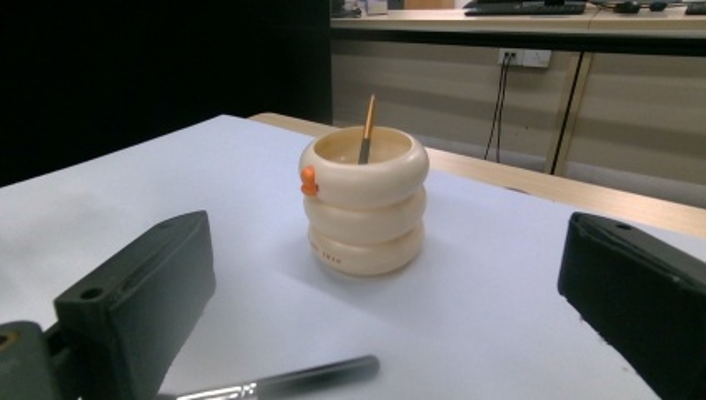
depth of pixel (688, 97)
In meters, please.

1.101 m.

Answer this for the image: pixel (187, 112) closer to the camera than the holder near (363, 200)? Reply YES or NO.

NO.

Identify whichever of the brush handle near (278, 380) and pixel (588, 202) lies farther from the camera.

Pixel (588, 202).

